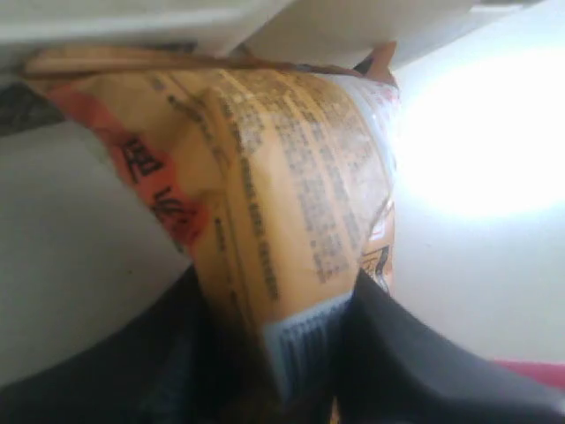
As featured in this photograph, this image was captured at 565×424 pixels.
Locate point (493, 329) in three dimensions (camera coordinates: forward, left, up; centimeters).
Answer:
(32.0, -15.5, -10.0)

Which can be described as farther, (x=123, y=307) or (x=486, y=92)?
(x=486, y=92)

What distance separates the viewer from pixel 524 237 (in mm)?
383

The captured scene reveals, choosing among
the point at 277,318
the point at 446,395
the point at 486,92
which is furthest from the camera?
the point at 486,92

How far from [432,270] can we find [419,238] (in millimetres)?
23

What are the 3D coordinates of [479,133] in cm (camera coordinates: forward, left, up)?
(38.3, -17.4, 5.1)

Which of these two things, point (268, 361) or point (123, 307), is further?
point (123, 307)

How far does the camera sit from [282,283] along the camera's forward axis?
0.082 metres

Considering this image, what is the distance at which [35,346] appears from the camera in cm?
15.3

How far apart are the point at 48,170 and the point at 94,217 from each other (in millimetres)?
24

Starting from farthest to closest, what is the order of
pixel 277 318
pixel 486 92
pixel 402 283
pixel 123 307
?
pixel 486 92, pixel 402 283, pixel 123 307, pixel 277 318

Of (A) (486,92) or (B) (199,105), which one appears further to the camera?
(A) (486,92)

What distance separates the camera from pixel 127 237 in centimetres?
18.1

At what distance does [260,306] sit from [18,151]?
0.129 meters

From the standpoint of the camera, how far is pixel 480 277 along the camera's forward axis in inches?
12.87

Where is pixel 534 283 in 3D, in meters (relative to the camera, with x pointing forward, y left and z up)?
(0.372, -0.215, -0.077)

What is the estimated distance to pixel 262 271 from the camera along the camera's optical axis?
0.268 ft

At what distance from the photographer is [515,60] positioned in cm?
47.2

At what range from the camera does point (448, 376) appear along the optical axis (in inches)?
2.48

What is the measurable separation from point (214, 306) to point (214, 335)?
1.2 centimetres

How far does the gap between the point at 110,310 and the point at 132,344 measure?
0.107 meters

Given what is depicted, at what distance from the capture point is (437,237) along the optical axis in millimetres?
308
